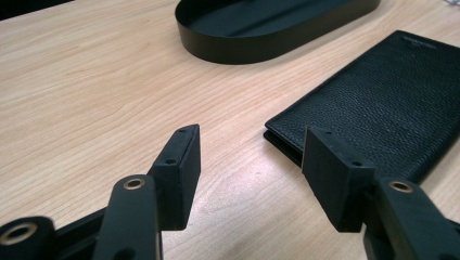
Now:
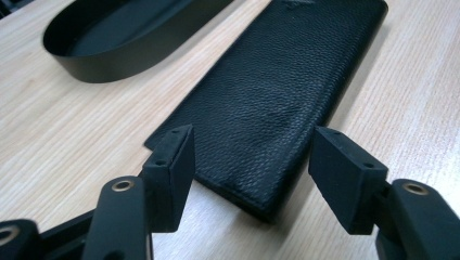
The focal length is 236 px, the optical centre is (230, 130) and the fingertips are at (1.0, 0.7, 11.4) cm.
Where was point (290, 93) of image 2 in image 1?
[409, 120]
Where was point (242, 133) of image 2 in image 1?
[361, 141]
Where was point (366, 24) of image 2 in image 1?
out of view
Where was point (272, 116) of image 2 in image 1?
[391, 134]
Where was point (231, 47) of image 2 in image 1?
[348, 66]
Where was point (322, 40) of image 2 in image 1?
[444, 83]
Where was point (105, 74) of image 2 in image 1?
[219, 56]
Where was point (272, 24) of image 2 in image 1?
[391, 56]
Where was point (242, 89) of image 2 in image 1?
[361, 104]
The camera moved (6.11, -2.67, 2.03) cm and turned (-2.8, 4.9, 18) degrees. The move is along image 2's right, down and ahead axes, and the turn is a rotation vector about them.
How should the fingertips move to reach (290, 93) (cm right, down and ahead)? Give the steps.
In image 1: (409, 120)
Lens distortion: small
Corrected for the turn = (409, 120) rotated by (2.8, -4.9, -18) degrees = (368, 60)
Shift in x = 368 - 290 = 78 px
Pixels from centre = 368 - 230 = 138 px
Depth = (focal length * move right - pixels from centre * move ahead) / shift = (236 * 6.11 - 138 * 2.03) / 78 = (1441.96 - 280.14) / 78 = 1161.82 / 78 = 14.9 cm
Right of the camera = (x - centre x) * depth / focal length = (290 - 230) * 14.9 / 236 = 3.8 cm
Down from the camera = (y - centre y) * depth / focal length = (93 - 130) * 14.9 / 236 = -2.3 cm
From the fingertips = (right, down, depth) - fingertips = (3.8, -2.3, 14.9) - (1.0, 0.7, 11.4) = (2.8, -3.0, 3.5) cm
Between the fingers? no
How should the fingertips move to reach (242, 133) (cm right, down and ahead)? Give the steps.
In image 1: (361, 141)
Lens distortion: small
Corrected for the turn = (361, 141) rotated by (2.8, -4.9, -18) degrees = (332, 93)
Shift in x = 332 - 242 = 90 px
Pixels from centre = 332 - 230 = 102 px
Depth = (focal length * move right - pixels from centre * move ahead) / shift = (236 * 6.11 - 102 * 2.03) / 90 = (1441.96 - 207.06) / 90 = 1234.9 / 90 = 13.7 cm
Right of the camera = (x - centre x) * depth / focal length = (242 - 230) * 13.7 / 236 = 0.7 cm
Down from the camera = (y - centre y) * depth / focal length = (133 - 130) * 13.7 / 236 = 0.2 cm
From the fingertips = (right, down, depth) - fingertips = (0.7, 0.2, 13.7) - (1.0, 0.7, 11.4) = (-0.3, -0.5, 2.3) cm
Between the fingers? no
